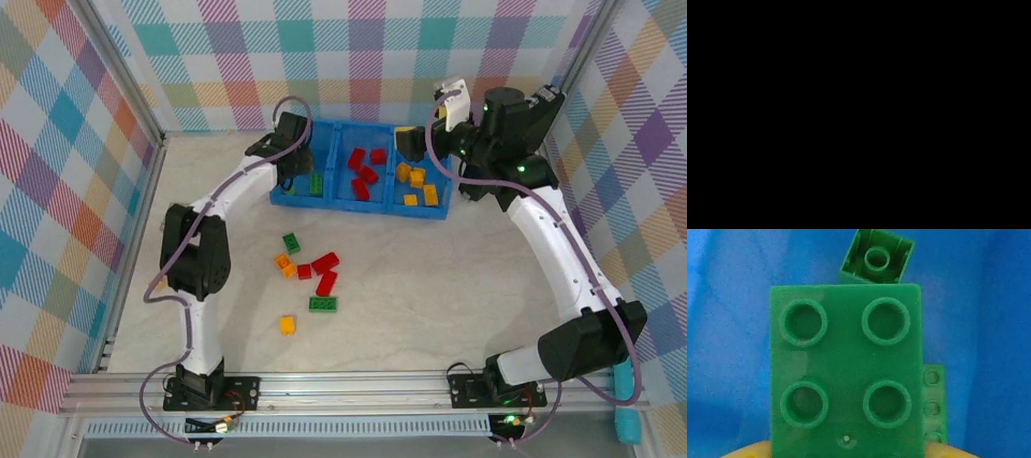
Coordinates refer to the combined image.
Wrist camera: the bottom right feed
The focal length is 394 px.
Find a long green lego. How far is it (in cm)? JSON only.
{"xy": [845, 376], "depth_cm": 7.7}
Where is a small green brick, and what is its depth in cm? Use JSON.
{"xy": [877, 256], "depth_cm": 20.9}
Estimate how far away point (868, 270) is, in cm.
20.4
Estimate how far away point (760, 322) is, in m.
0.212
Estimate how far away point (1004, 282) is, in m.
0.217
